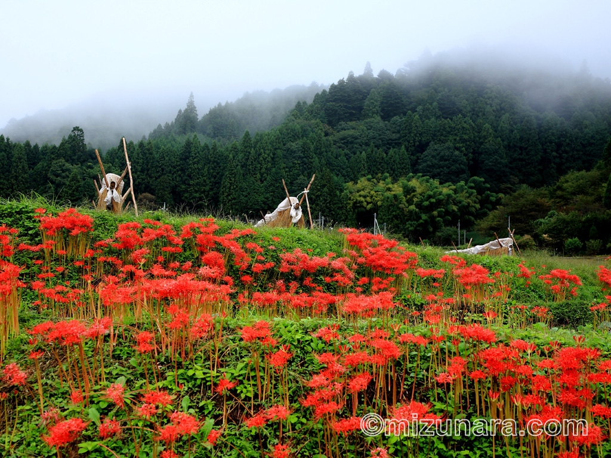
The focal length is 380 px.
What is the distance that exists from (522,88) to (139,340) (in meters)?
84.4

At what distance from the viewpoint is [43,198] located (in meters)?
6.82

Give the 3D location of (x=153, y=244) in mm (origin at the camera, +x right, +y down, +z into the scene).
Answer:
(-2387, 248, 5879)

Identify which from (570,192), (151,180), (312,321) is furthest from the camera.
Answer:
(151,180)

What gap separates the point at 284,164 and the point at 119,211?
33819 mm

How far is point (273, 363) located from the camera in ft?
6.73

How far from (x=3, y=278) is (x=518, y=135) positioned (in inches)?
1998

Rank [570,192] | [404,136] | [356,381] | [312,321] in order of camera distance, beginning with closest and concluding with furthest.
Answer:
[356,381] → [312,321] → [570,192] → [404,136]

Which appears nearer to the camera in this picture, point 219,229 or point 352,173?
point 219,229

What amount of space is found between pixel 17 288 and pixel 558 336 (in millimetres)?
5210

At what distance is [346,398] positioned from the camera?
2324 millimetres

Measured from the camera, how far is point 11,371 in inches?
80.4

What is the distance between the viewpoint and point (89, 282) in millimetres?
3844

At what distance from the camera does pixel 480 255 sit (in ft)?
32.2

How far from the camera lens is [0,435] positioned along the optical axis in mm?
2127

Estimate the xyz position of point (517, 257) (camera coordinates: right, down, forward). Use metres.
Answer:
(5.80, 0.78, 10.27)

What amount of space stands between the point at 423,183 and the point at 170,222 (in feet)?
101

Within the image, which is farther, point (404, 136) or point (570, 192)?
point (404, 136)

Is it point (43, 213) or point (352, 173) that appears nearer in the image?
point (43, 213)

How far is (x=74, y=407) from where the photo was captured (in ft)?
7.16

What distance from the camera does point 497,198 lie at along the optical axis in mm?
37750

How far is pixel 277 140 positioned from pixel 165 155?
41.1 feet

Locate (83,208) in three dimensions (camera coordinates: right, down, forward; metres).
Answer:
(-4.23, -0.39, 7.16)
